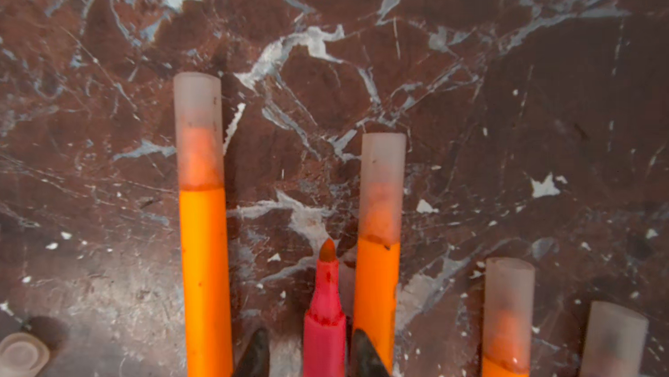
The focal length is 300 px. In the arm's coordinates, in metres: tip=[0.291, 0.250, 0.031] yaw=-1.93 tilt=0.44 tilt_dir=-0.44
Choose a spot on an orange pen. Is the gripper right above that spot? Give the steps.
Orange pen: pixel (202, 211)
Where the gripper would land: (300, 319)
Offset right in the image ≈ -0.032 m
Offset up in the image ≈ 0.038 m
Image right, in the arm's axes = (cos(yaw), sin(yaw)) = (cos(-1.93), sin(-1.93)) = (-0.352, -0.936)
Image up, in the arm's axes = (-sin(yaw), cos(yaw)) = (0.936, -0.352)
Move = offset right × image right + offset up × image up = -0.032 × (-0.352, -0.936) + 0.038 × (0.936, -0.352) = (0.047, 0.017) m
New position = tip + move = (0.291, 0.250) + (0.047, 0.017) = (0.338, 0.267) m
Distance to move = √(0.047² + 0.017²) = 0.050 m
Lined up (within 0.02 m)? 0.050 ≥ 0.02, so no
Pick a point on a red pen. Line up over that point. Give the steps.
Red pen: pixel (324, 349)
Where the gripper would land: (300, 319)
Offset right in the image ≈ 0.007 m
Offset up in the image ≈ -0.008 m
Image right, in the arm's axes = (cos(yaw), sin(yaw)) = (cos(-1.93), sin(-1.93)) = (-0.352, -0.936)
Image up, in the arm's axes = (-sin(yaw), cos(yaw)) = (0.936, -0.352)
Move = offset right × image right + offset up × image up = 0.007 × (-0.352, -0.936) + (-0.008) × (0.936, -0.352) = (-0.010, -0.004) m
New position = tip + move = (0.291, 0.250) + (-0.010, -0.004) = (0.281, 0.246) m
Distance to move = √((-0.010)² + (-0.004)²) = 0.011 m
Lined up already (within 0.02 m)? 0.011 < 0.02, so yes
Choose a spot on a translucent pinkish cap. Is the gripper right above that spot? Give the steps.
Translucent pinkish cap: pixel (508, 295)
Where the gripper would land: (300, 319)
Offset right in the image ≈ 0.076 m
Offset up in the image ≈ 0.007 m
Image right, in the arm's axes = (cos(yaw), sin(yaw)) = (cos(-1.93), sin(-1.93)) = (-0.352, -0.936)
Image up, in the arm's axes = (-sin(yaw), cos(yaw)) = (0.936, -0.352)
Move = offset right × image right + offset up × image up = 0.076 × (-0.352, -0.936) + 0.007 × (0.936, -0.352) = (-0.020, -0.074) m
New position = tip + move = (0.291, 0.250) + (-0.020, -0.074) = (0.271, 0.176) m
Distance to move = √((-0.020)² + (-0.074)²) = 0.077 m
Lined up (within 0.02 m)? 0.077 ≥ 0.02, so no
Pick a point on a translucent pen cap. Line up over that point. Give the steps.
Translucent pen cap: pixel (196, 87)
Where the gripper would land: (300, 319)
Offset right in the image ≈ -0.035 m
Offset up in the image ≈ 0.076 m
Image right, in the arm's axes = (cos(yaw), sin(yaw)) = (cos(-1.93), sin(-1.93)) = (-0.352, -0.936)
Image up, in the arm's axes = (-sin(yaw), cos(yaw)) = (0.936, -0.352)
Move = offset right × image right + offset up × image up = -0.035 × (-0.352, -0.936) + 0.076 × (0.936, -0.352) = (0.083, 0.006) m
New position = tip + move = (0.291, 0.250) + (0.083, 0.006) = (0.374, 0.256) m
Distance to move = √(0.083² + 0.006²) = 0.083 m
Lined up already (within 0.02 m)? 0.083 ≥ 0.02, so no
